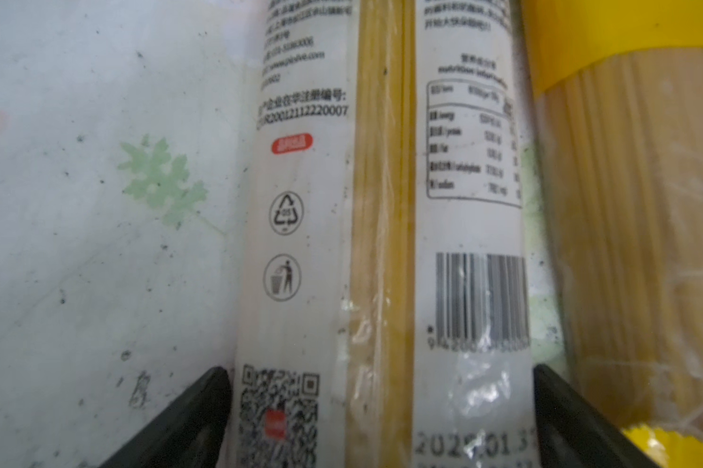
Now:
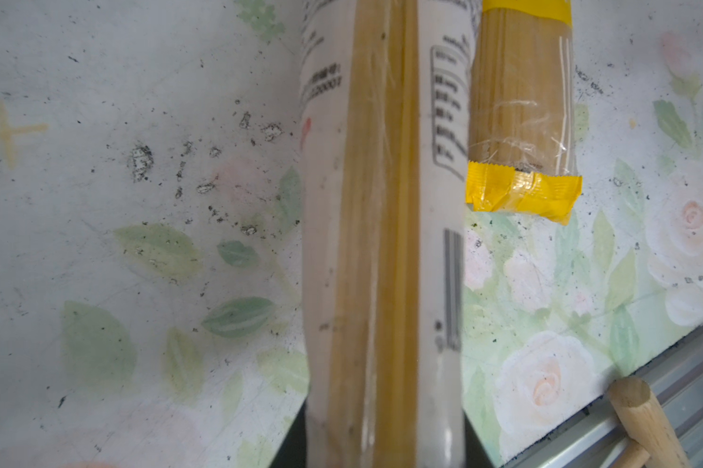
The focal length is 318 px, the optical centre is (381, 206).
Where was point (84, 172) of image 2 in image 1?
out of view
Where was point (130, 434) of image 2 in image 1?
out of view
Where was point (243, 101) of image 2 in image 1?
[136, 352]
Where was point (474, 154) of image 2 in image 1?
[624, 388]
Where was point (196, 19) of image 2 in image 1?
[54, 217]
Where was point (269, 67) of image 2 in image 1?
[182, 272]
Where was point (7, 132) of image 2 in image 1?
out of view
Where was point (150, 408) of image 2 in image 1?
out of view
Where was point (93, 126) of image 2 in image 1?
out of view
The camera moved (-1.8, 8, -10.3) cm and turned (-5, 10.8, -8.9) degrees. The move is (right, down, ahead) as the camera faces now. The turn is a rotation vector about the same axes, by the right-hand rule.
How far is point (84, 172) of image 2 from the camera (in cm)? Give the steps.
Match in image 1: out of view, so can't triangulate
Estimated depth ≈ 16.6 cm
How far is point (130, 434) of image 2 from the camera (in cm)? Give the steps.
Match in image 1: out of view, so can't triangulate
Estimated depth ≈ 16.2 cm
